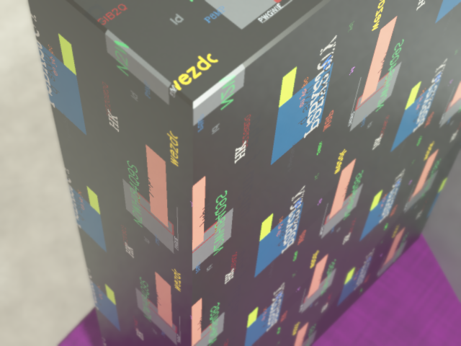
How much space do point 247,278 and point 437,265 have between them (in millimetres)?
224

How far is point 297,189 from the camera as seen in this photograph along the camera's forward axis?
10.82 inches

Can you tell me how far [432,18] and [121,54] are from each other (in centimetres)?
10.9

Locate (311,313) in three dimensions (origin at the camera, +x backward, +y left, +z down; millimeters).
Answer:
(-413, -36, 63)

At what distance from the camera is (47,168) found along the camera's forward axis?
5.167 feet

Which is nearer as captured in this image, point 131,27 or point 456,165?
point 131,27

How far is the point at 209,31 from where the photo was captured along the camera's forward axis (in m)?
0.195

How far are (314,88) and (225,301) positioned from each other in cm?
9.3

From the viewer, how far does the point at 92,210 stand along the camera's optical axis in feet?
0.940

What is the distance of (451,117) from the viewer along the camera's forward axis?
36.7 cm

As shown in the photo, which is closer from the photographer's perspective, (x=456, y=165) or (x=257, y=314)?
(x=257, y=314)

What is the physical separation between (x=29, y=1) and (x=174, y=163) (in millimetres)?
51

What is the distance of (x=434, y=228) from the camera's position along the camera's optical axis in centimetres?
48.7

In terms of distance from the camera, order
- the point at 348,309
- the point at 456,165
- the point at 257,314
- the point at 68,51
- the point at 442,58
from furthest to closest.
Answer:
the point at 348,309 > the point at 456,165 > the point at 257,314 > the point at 442,58 > the point at 68,51

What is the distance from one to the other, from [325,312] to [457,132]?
107mm

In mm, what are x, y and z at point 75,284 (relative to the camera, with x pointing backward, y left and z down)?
(-1466, 245, 177)

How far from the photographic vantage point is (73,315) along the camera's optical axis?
143.9cm

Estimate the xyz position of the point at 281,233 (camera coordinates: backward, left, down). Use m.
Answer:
(-0.293, -0.016, 0.019)

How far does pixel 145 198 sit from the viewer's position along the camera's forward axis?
242mm

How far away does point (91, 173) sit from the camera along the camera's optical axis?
10.35 inches

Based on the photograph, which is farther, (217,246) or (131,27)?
(217,246)

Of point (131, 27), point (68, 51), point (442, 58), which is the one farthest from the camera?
point (442, 58)

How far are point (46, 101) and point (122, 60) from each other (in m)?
1.484
